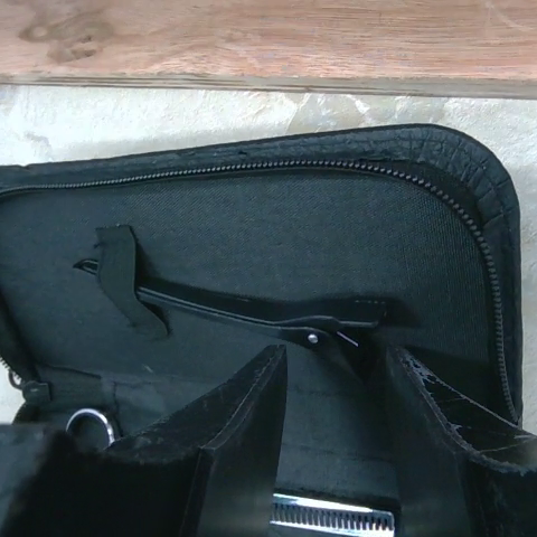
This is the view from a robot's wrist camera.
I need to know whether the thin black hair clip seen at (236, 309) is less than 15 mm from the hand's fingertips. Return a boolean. False
